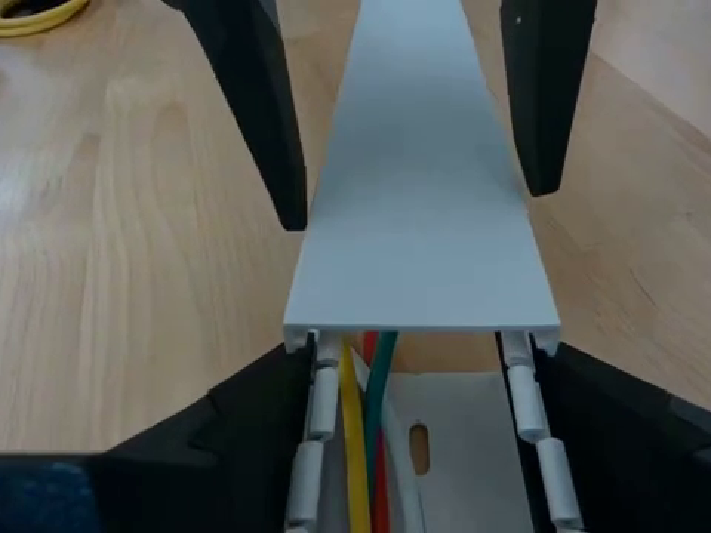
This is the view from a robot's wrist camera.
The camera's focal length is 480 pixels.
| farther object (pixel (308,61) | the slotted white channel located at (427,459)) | Pixel (308,61) |
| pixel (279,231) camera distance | 187 mm |
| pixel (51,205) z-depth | 214 mm |
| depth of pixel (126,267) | 184 mm |
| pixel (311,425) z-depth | 84 mm |
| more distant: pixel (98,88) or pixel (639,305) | Pixel (98,88) |
